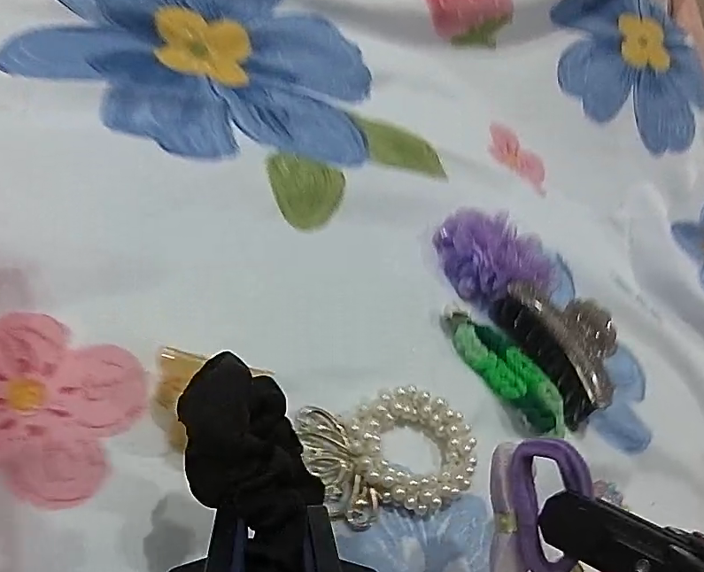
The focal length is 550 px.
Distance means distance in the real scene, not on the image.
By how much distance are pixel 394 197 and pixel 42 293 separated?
9.09 inches

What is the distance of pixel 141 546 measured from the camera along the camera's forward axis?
0.153 meters

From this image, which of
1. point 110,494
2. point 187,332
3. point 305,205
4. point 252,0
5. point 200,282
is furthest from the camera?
point 252,0

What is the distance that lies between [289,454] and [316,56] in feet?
1.244

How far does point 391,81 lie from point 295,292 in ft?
0.944

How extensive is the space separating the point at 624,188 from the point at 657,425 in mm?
325

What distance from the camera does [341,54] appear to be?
1.450 ft

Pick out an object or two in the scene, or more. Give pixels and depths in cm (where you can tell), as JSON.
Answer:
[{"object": "black scrunchie", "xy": [247, 439], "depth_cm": 12.1}, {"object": "green braided band", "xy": [508, 362]}, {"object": "purple hair tie", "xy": [527, 506]}, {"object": "purple fluffy tie", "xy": [491, 252]}]

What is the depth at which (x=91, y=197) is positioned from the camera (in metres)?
0.242

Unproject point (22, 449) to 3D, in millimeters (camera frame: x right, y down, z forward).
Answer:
(-112, 53, 156)

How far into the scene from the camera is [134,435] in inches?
7.05

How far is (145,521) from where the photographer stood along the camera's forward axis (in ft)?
0.523

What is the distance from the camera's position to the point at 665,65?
570 millimetres

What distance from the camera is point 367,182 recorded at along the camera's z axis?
35.3 centimetres

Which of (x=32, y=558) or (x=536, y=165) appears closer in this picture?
(x=32, y=558)

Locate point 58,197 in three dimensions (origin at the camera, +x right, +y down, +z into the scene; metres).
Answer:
(-0.137, -0.048, 0.233)

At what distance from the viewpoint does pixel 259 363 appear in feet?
0.731

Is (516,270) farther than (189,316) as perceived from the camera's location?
Yes
